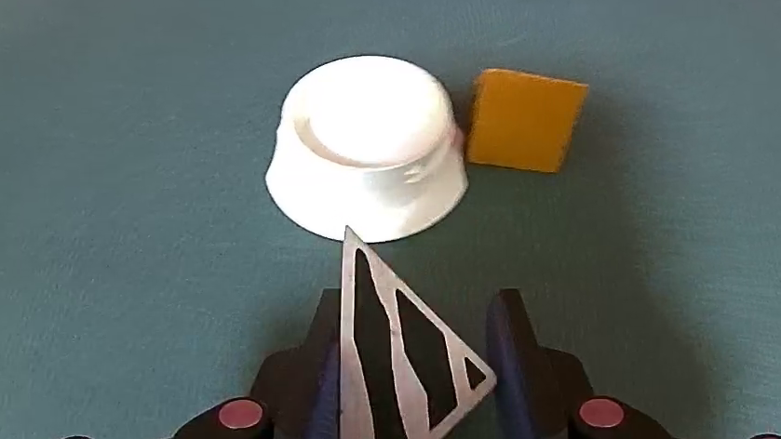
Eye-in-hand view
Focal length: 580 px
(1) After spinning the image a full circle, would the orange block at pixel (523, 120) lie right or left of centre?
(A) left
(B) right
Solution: B
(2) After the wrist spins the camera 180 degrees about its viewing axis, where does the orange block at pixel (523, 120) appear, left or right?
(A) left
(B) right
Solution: A
